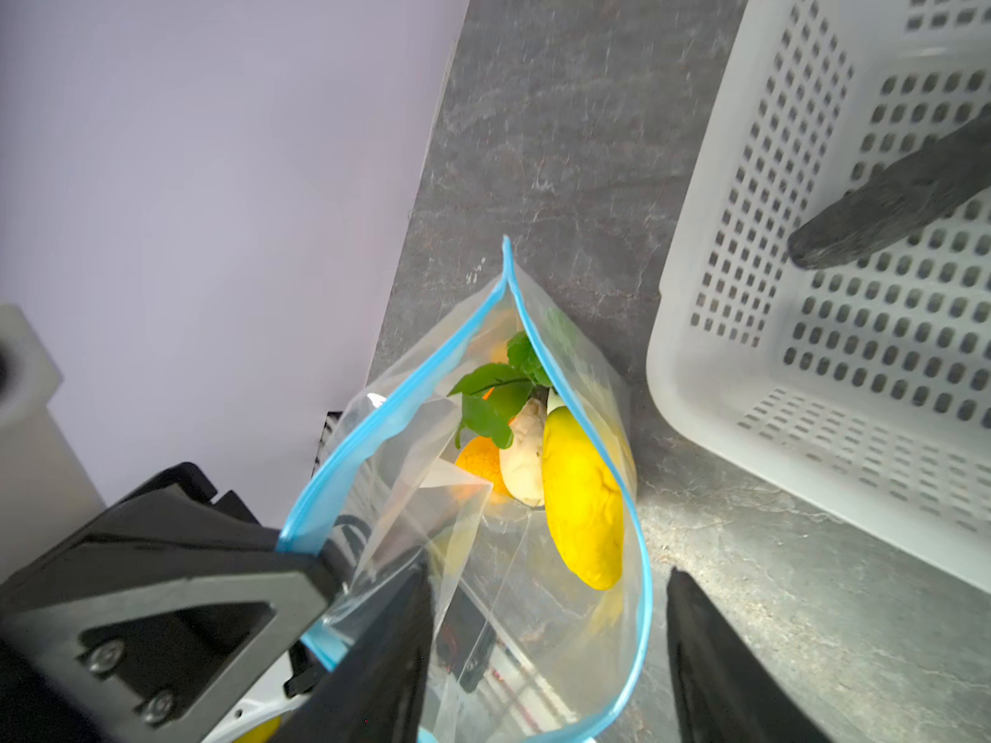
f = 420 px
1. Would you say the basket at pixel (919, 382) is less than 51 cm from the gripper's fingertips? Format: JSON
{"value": true}
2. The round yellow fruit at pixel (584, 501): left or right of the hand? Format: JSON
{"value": "right"}
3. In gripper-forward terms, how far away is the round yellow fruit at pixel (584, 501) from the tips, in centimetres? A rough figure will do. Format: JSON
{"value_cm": 10}
